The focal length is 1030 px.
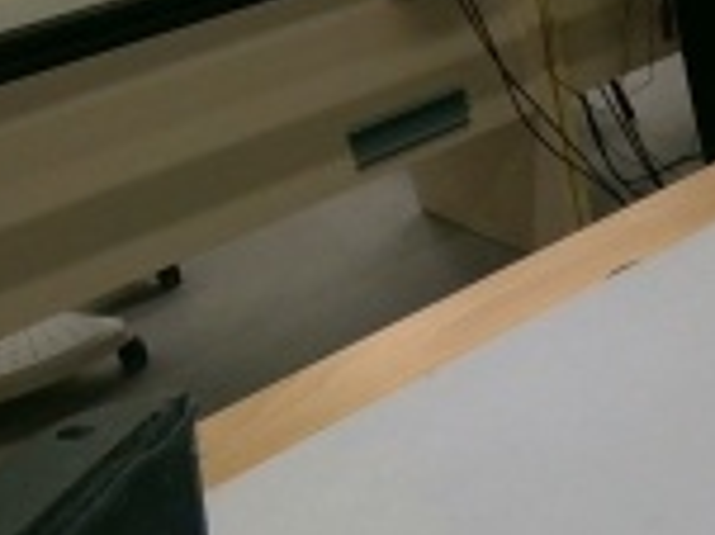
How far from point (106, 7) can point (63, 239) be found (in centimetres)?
43.2

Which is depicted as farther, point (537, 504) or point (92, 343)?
point (92, 343)

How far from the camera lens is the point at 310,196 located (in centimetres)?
157.1

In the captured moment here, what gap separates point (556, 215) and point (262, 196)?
598 millimetres

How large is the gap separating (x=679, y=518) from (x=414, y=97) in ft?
4.268

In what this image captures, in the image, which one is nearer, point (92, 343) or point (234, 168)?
point (234, 168)

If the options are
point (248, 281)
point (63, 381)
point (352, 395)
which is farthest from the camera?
point (248, 281)

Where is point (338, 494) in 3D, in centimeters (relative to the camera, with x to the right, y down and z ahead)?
(-0.7, 9.1, 41.4)

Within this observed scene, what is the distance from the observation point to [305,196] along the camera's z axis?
156.5cm

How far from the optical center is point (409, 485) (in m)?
0.407

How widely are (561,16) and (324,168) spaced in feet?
1.514

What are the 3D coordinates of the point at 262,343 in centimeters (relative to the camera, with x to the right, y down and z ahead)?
(-16.6, 14.3, 195.4)

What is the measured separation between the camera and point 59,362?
1.882 metres

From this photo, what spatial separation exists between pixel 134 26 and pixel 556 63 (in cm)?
80.3

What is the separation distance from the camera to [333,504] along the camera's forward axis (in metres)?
0.409

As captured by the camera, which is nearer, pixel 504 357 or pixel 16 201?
pixel 504 357

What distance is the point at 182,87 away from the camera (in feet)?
4.753

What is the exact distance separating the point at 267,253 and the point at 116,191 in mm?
894

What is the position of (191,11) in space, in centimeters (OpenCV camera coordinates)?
(-15.8, -25.3, 110.8)

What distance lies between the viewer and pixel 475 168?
202.8cm

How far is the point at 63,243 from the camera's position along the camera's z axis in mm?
1440

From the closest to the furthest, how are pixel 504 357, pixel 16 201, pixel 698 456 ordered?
pixel 698 456 → pixel 504 357 → pixel 16 201

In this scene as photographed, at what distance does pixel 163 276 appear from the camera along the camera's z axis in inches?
91.37
